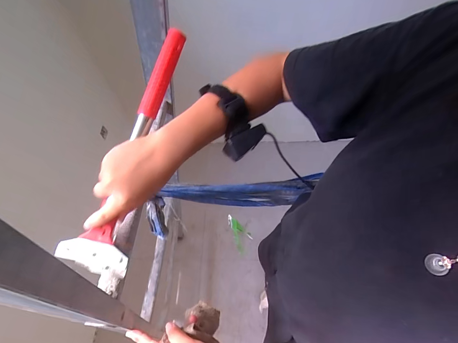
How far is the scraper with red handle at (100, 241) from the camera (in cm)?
35.7
